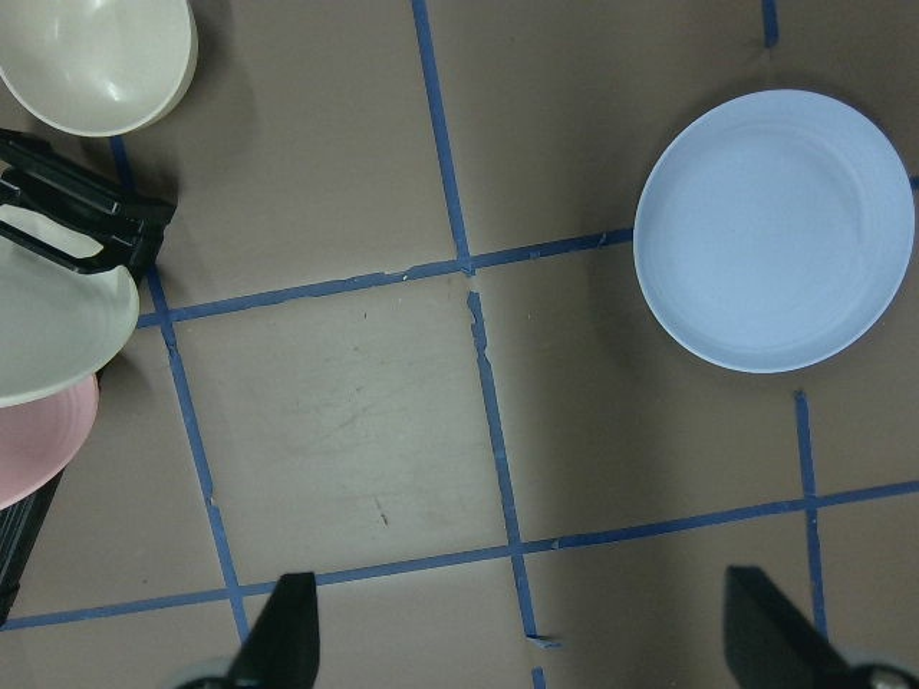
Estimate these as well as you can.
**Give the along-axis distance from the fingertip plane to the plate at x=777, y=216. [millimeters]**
343 mm

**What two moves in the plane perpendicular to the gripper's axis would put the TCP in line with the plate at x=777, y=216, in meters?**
right 0.219 m, then up 0.119 m

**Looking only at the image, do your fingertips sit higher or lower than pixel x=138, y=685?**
higher

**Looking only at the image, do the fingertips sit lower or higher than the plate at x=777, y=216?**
lower

